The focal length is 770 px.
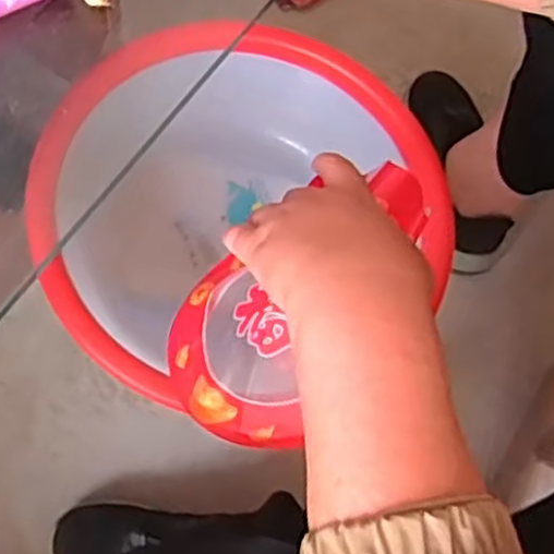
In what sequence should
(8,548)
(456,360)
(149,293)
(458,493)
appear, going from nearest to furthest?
(458,493), (149,293), (8,548), (456,360)

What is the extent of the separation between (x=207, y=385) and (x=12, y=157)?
468 mm

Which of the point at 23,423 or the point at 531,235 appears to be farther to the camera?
the point at 531,235

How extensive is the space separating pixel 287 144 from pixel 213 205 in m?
0.10

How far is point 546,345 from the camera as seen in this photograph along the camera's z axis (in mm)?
927

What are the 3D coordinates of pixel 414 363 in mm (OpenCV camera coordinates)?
(59, 36, 347)

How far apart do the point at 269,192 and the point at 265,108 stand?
0.09m

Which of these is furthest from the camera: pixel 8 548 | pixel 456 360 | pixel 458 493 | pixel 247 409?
pixel 456 360

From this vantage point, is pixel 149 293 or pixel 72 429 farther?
pixel 72 429

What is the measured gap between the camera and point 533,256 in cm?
95.8

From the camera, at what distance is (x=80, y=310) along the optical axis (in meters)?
0.60

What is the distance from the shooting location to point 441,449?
337mm

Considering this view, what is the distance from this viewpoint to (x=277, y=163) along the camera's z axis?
0.80 meters

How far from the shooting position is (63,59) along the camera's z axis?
841mm

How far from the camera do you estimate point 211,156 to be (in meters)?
0.79

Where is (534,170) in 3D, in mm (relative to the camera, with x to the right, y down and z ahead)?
(264, -113, 815)

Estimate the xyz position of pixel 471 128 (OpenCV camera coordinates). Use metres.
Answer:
(0.229, -0.179, 0.923)

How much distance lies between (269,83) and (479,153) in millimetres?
261

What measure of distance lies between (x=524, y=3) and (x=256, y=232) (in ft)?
0.68

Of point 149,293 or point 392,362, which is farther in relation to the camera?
point 149,293

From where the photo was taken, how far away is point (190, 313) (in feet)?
1.67

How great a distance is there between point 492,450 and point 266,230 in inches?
21.56

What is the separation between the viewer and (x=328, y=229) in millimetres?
399
